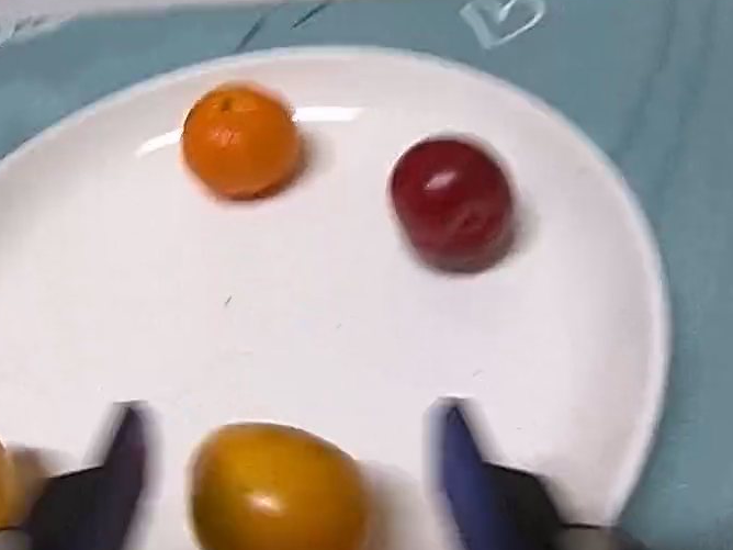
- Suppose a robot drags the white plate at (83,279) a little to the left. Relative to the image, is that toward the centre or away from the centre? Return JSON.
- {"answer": "away from the centre"}
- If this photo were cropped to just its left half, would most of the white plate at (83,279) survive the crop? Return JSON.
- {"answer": "yes"}
